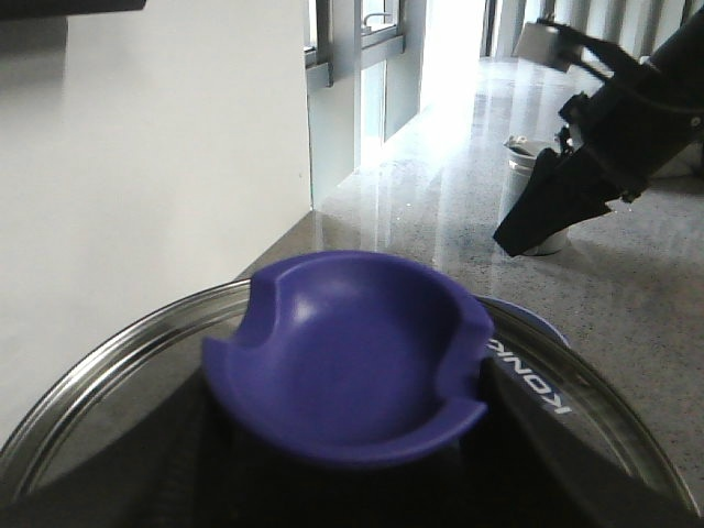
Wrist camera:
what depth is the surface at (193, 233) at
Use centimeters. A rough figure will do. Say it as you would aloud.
fifty-three centimetres

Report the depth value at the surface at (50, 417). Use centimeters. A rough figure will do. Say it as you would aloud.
fourteen centimetres

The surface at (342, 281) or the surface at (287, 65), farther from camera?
the surface at (287, 65)

